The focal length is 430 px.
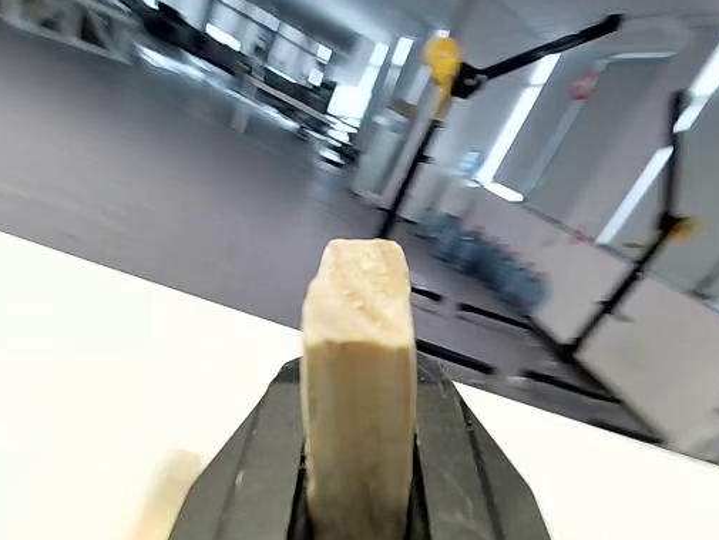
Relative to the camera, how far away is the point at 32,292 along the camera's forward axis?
1.152ft

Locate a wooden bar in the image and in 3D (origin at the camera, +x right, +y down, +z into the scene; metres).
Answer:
(360,364), at (0.000, 0.012, 0.055)

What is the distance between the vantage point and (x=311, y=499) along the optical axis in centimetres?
5.7

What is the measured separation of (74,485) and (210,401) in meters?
0.109

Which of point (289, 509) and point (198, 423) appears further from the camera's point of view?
point (198, 423)

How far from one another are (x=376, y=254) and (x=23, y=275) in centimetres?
40.1

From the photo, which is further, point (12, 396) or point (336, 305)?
point (12, 396)

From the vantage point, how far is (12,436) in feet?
0.765

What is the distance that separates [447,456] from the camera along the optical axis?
0.198 ft

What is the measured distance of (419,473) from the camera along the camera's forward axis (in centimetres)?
5.9

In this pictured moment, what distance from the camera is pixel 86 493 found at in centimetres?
21.9

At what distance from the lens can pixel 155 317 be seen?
39.2cm

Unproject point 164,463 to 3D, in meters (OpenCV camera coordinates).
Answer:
(-0.114, 0.113, 0.244)

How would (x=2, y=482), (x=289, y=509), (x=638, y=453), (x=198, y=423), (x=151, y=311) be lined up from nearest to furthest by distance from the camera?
1. (x=289, y=509)
2. (x=2, y=482)
3. (x=198, y=423)
4. (x=151, y=311)
5. (x=638, y=453)

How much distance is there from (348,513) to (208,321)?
393 millimetres

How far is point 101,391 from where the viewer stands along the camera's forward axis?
0.289 m

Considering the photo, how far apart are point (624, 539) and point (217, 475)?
1.585 feet

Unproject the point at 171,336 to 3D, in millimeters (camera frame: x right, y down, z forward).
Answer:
(-163, 59, 376)
